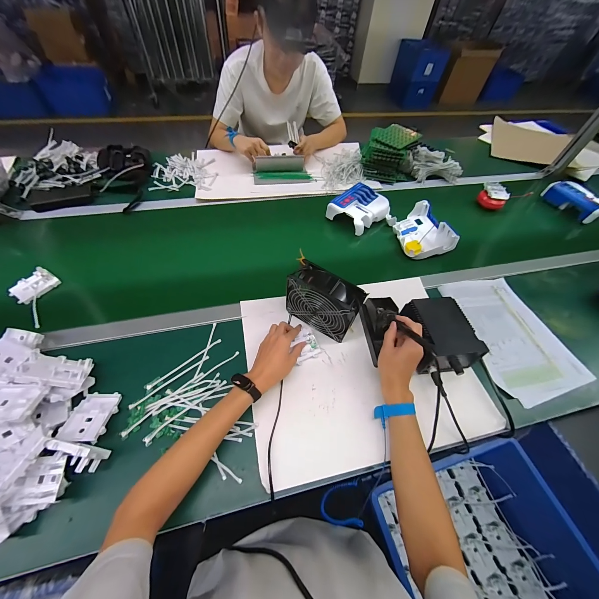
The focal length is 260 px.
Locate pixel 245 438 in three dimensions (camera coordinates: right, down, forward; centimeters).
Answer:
(-9.7, 24.9, 46.0)

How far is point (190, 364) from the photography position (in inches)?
20.84

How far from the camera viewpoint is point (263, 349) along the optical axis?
0.504m

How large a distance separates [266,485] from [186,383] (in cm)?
23.4

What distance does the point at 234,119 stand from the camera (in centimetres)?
102.2

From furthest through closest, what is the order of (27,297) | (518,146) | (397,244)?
(518,146), (397,244), (27,297)

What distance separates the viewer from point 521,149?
1.131m

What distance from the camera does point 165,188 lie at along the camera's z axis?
84.7 cm

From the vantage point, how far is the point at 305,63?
96.1cm

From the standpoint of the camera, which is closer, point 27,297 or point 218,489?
point 218,489

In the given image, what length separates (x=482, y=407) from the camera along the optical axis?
0.515 metres

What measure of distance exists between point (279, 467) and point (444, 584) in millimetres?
249

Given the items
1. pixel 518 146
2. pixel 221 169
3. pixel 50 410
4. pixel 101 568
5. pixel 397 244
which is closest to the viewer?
pixel 101 568

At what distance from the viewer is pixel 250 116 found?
1047 millimetres

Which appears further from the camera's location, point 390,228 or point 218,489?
point 390,228

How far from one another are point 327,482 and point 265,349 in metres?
0.253

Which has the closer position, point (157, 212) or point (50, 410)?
point (50, 410)

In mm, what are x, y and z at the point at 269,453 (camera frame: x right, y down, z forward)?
(-53, 267, 445)

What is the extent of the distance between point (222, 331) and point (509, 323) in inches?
27.05

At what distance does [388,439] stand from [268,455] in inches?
8.42

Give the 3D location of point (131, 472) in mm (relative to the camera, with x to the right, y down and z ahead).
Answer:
(-281, 291, 432)

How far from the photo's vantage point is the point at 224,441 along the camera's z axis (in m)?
0.454

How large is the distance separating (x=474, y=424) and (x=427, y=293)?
12.65 inches
